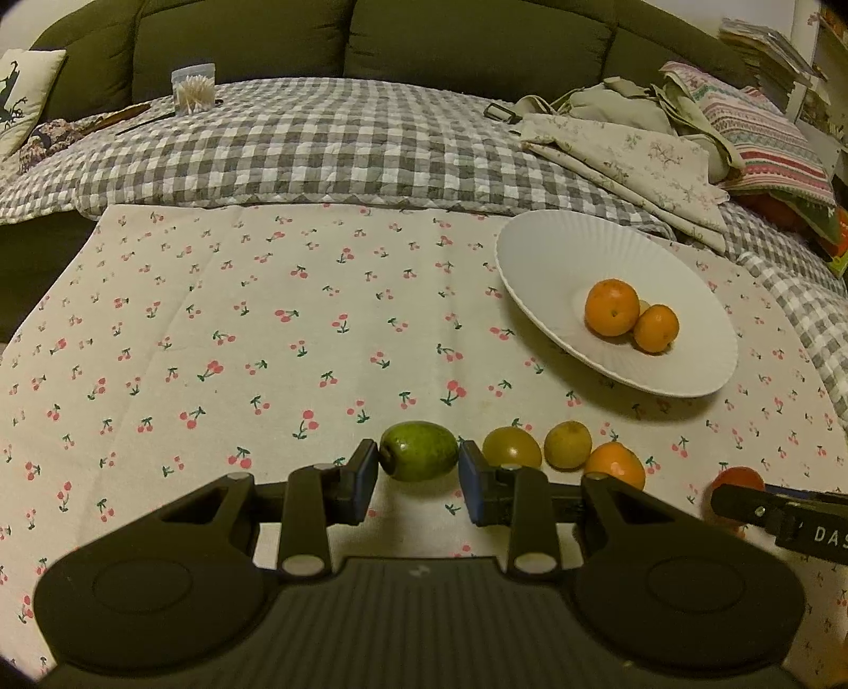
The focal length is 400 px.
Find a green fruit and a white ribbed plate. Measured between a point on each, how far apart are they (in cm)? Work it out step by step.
Green fruit: pixel (416, 450), depth ~ 14.6 cm
White ribbed plate: pixel (551, 257), depth ~ 31.1 cm
Gap in the image plane ~ 16.3 cm
Depth gap = 31.1 - 14.6 = 16.5 cm
Straight-line distance = sqrt(gap in the image plane**2 + depth gap**2) = sqrt(16.3**2 + 16.5**2) = 23.2 cm
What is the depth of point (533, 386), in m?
0.243
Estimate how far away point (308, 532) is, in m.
0.071
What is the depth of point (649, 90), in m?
0.589
